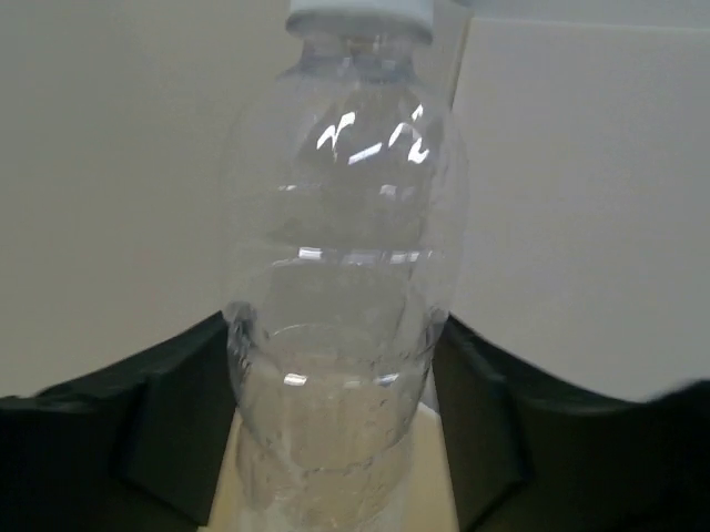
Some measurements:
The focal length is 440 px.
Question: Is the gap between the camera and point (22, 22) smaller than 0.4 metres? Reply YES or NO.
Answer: YES

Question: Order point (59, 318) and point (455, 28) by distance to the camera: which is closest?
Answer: point (59, 318)

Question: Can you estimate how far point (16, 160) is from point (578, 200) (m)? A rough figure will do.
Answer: 0.53 metres

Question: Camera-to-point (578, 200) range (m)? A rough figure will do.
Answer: 0.50 metres

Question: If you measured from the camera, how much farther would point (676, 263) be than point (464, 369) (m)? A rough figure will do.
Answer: 0.34 metres

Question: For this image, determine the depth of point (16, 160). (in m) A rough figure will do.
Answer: 0.28 metres

